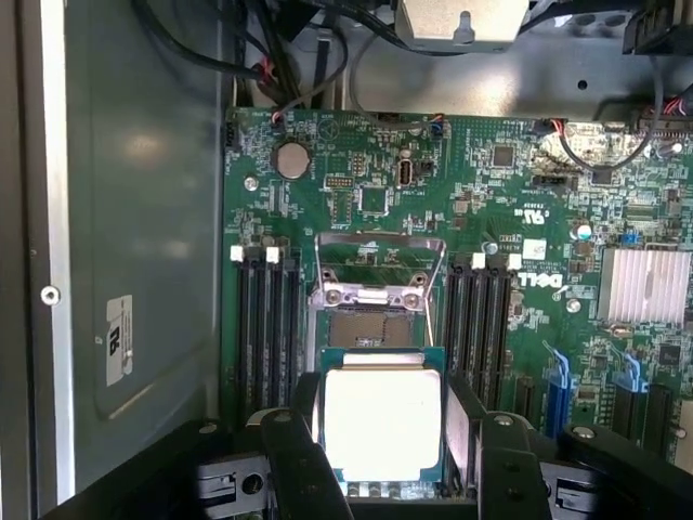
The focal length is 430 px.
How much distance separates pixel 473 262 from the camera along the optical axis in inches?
9.17

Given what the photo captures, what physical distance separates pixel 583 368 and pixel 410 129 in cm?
17.7

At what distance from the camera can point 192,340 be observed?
8.74 inches

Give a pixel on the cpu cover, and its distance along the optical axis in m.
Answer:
(370, 296), 0.248 m

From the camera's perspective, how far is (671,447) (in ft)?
0.838

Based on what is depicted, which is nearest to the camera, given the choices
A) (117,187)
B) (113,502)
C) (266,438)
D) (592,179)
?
(113,502)

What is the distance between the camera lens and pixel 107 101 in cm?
13.5

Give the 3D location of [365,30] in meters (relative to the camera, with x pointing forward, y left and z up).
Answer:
(0.253, -0.012, 0.140)

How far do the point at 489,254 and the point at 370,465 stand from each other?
0.140m

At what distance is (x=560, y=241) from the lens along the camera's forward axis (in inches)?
9.79

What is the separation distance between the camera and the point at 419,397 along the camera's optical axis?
0.138 meters

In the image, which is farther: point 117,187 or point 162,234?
point 162,234

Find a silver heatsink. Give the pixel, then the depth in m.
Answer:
[641,284], 0.239 m

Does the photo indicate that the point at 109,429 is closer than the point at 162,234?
Yes

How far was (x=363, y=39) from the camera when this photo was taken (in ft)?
0.833

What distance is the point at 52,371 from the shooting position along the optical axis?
10.7cm

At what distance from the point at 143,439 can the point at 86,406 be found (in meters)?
0.051

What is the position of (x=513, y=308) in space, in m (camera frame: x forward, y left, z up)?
(0.254, -0.100, -0.026)

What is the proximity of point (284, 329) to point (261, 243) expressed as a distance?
54 mm
